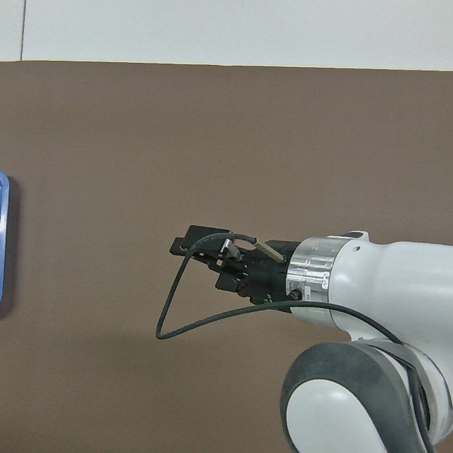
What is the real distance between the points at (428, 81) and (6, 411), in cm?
100.2
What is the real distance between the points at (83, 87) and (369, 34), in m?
0.58
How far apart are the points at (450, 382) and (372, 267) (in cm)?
10.8
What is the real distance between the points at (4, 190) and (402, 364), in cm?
76.6
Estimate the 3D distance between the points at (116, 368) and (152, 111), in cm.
49.2
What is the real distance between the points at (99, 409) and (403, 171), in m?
0.72
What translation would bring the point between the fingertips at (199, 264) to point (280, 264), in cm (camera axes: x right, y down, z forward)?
8.7, -0.3, -12.7
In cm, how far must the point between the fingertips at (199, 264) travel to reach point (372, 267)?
25.7
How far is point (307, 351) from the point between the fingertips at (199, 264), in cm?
26.3
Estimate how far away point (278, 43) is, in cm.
94.2
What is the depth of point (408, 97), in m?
0.93
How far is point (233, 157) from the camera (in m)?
0.91
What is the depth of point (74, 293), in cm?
86.6
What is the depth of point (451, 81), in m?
0.93
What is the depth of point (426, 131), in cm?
92.4
